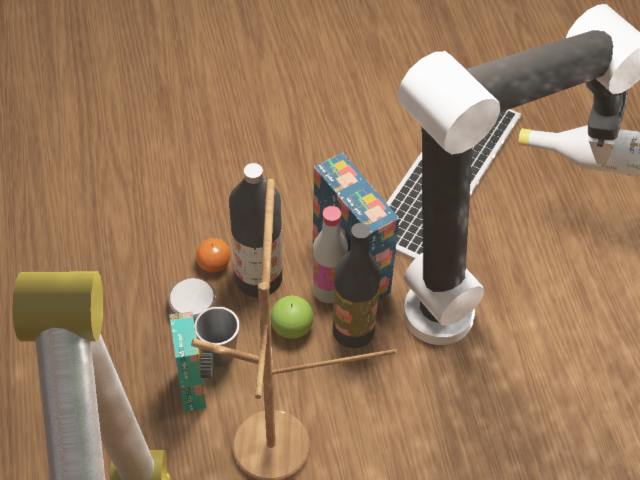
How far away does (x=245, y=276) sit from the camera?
2023mm

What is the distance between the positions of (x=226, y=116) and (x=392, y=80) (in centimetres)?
36.2

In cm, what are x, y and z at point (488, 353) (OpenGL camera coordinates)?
(29.9, -20.1, -200.6)

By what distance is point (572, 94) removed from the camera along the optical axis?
2378mm

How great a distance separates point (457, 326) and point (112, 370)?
81.8cm

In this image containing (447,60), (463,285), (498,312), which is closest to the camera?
(447,60)

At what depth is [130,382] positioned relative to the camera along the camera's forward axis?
1962 mm

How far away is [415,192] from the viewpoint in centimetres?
219.6

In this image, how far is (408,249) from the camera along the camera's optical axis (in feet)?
6.952

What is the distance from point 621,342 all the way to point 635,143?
0.364 metres

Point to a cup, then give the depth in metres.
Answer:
(218, 331), 1.989 metres

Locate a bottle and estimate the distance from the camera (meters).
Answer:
[356,292], 1.862 meters

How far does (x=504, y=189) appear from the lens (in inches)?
87.61

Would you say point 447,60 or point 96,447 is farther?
point 447,60

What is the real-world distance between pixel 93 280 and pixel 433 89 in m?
0.574

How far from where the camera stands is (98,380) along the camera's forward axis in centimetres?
131.2

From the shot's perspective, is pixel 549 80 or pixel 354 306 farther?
pixel 354 306

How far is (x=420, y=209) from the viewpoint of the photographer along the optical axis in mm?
2176

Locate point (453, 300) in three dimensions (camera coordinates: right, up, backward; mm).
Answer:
(225, -102, -1903)
